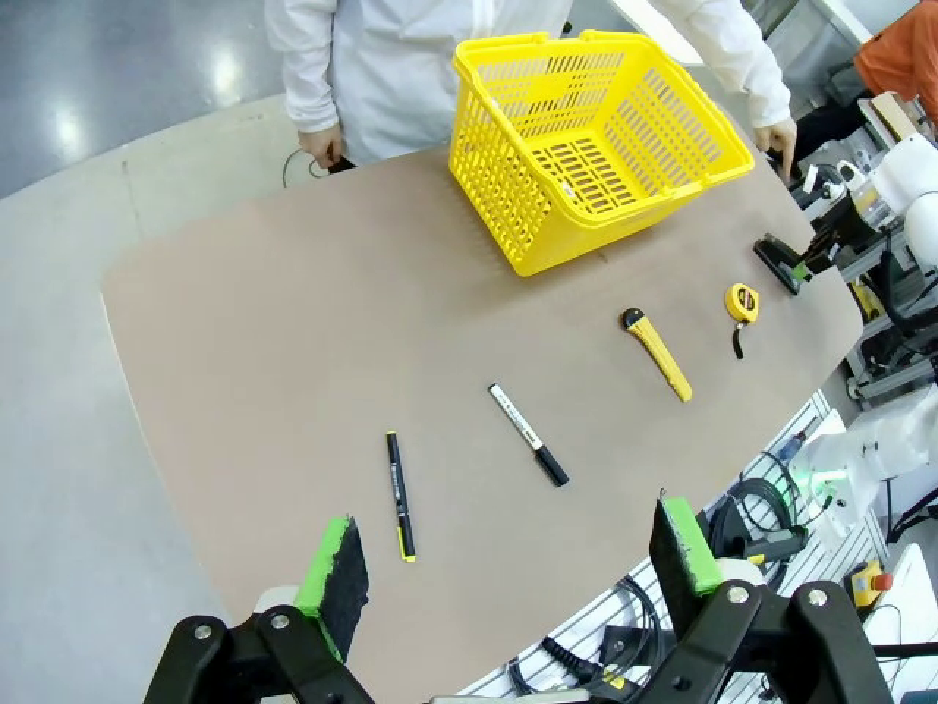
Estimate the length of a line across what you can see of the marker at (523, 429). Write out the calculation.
Actual span ≈ 13.7 cm
Opposite edges: (491, 385), (564, 484)
Apparent span = √((564 − 491)² + (484 − 385)²) = 123 px
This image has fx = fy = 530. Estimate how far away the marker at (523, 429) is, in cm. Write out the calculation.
Distance from the camera = focal length × actual span ÷ apparent span = 530 × 13.7 ÷ 123 = 59.0 cm
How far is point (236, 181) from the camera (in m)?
1.56
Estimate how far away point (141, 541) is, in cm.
113.0
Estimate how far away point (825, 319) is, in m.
0.84
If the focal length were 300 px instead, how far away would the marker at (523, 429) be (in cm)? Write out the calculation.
Distance from the camera = focal length × actual span ÷ apparent span = 300 × 13.7 ÷ 123 = 33.4 cm
